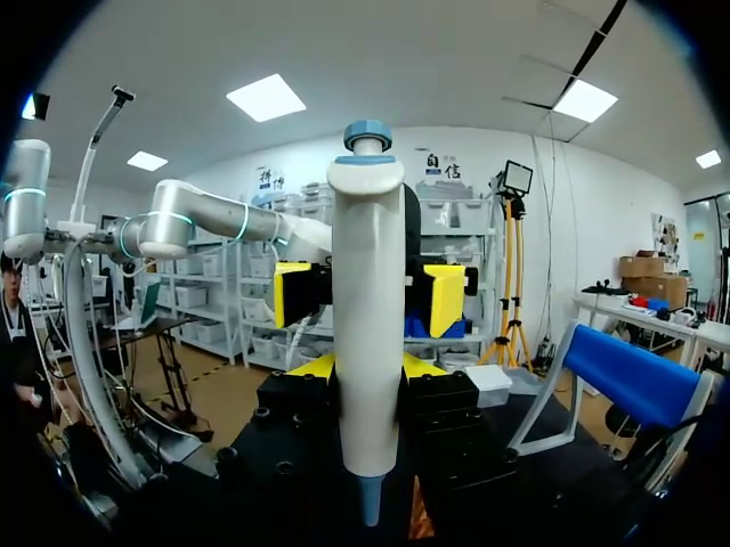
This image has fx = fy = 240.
Give me the depth of pixel (485, 319). In m, please.
2.07
Is the camera closer to pixel (233, 104) than to pixel (524, 288)? Reply YES or NO.
YES
Depth estimate for pixel (535, 315), please. In m, please.
2.10
What distance separates pixel (481, 121) from the camera? In m, please.
2.05
Please determine how far apart pixel (561, 204) and pixel (535, 315) are. In m, please.
1.29
What depth would a depth sensor at the camera report for pixel (573, 303)? In m, please.
2.00
